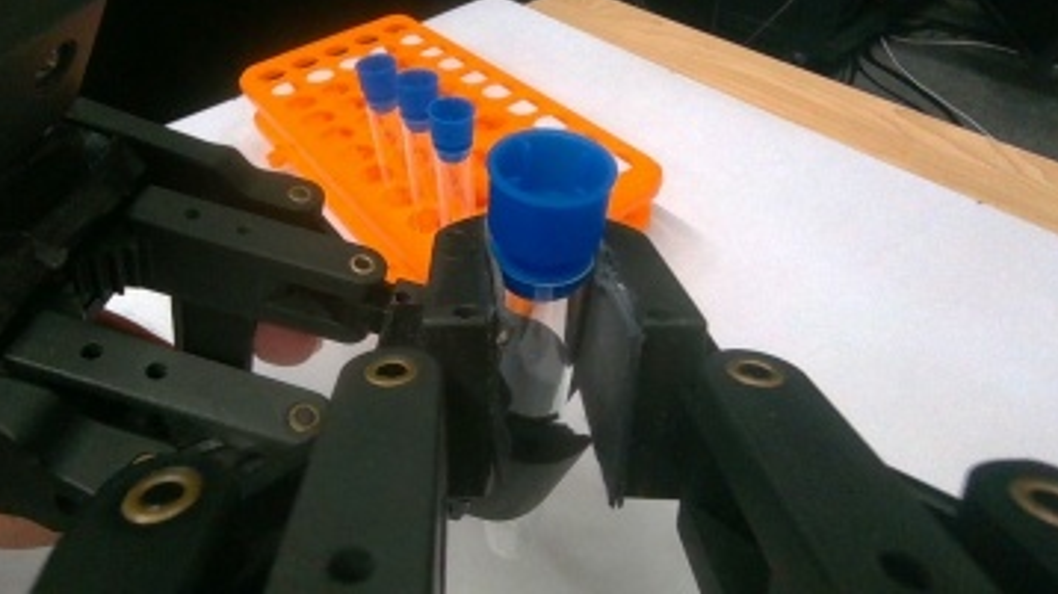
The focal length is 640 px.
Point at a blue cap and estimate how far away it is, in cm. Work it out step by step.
Position in the image: (554, 169)
Edges: (552, 131), (552, 297)
Size in the image = 297 - 131 = 166 px
Actual size ≈ 2.0 cm
Depth = focal length * actual size / size in the image = 640 * 2.0 / 166 = 7.7 cm
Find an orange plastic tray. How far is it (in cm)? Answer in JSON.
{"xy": [299, 84], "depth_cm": 38.1}
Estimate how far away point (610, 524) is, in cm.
22.6
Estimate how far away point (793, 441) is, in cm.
5.8
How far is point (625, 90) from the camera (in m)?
0.434
